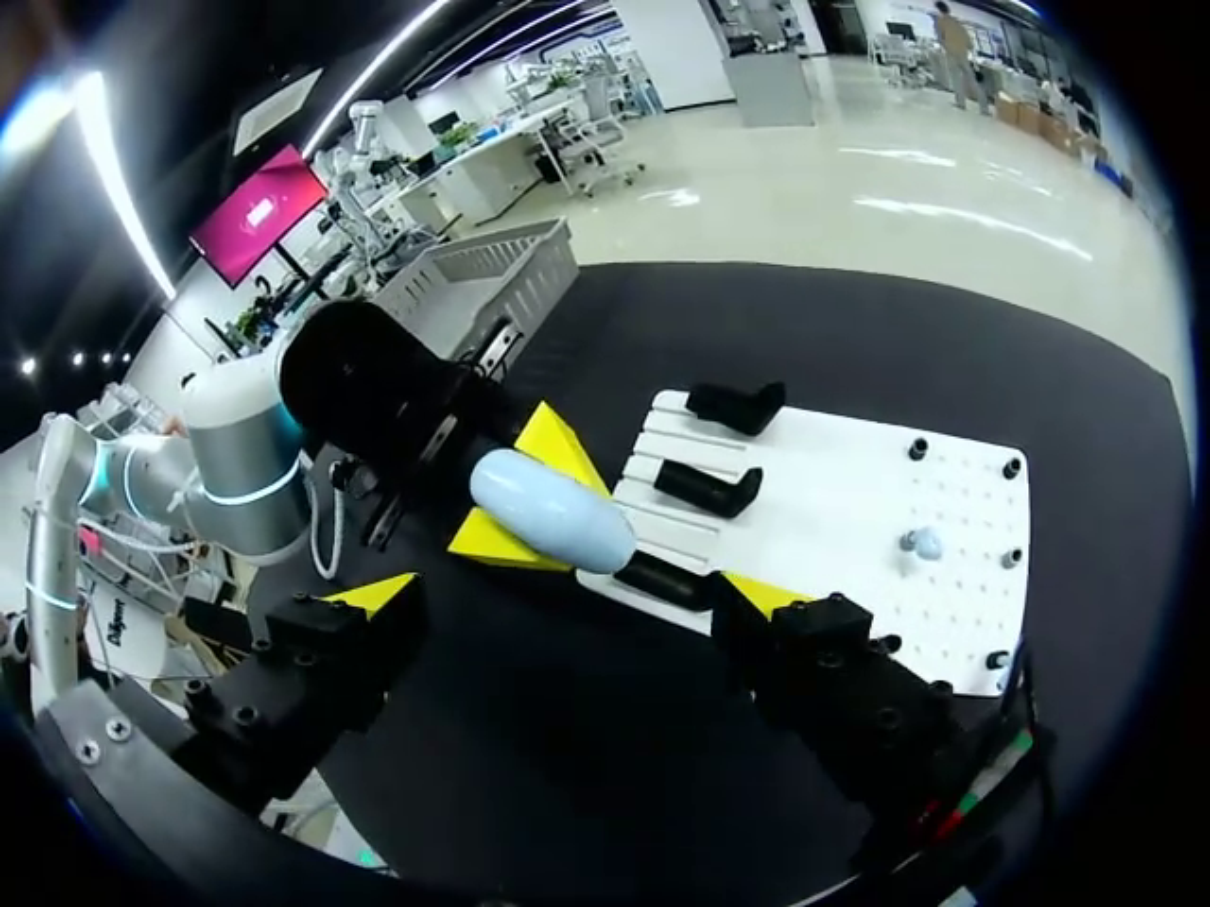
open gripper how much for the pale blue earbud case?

About 0.023 metres, judging by the image.

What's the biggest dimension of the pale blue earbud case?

My estimate is 0.054 metres.

